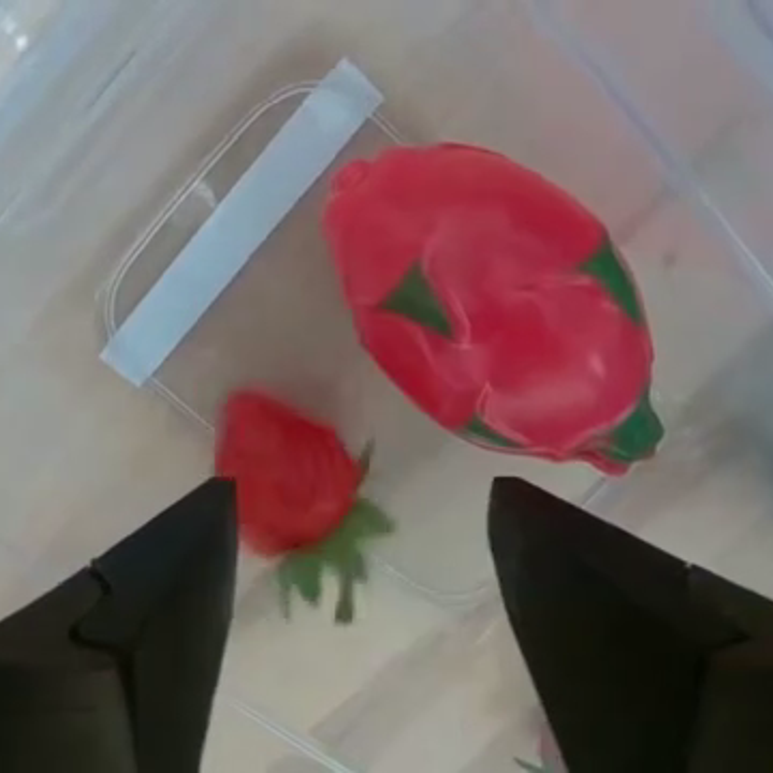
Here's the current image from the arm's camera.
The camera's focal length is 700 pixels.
What lateral offset separates the small strawberry at (286, 477) from the gripper's fingertips (mm)? Tell me briefly.
Answer: Best guess: 15 mm to the left.
How far ahead along the tool axis is the small strawberry at (286, 477) from the TCP (mm)? Tell me briefly.
Answer: Close to 40 mm.
